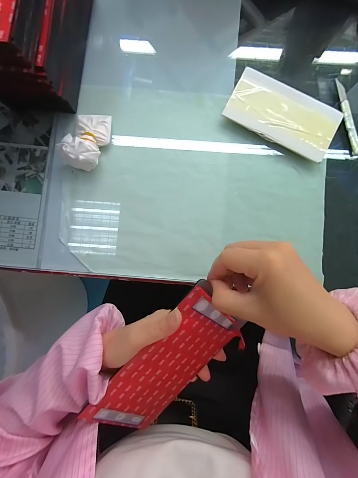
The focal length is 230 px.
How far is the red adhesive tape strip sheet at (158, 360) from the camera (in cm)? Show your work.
Endpoints: (209, 282), (84, 420)
Real span ≈ 21.1 cm
Span in the image = sqrt((209 - 84)^2 + (420 - 282)^2) = 186 px
Depth = focal length * real span / span in the image = 230 * 21.1 / 186 = 26.1 cm
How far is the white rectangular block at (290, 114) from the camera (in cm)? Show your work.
Endpoints: (232, 91), (332, 139)
Real span ≈ 15.4 cm
Span in the image = sqrt((332 - 232)^2 + (139 - 91)^2) = 111 px
Depth = focal length * real span / span in the image = 230 * 15.4 / 111 = 31.9 cm
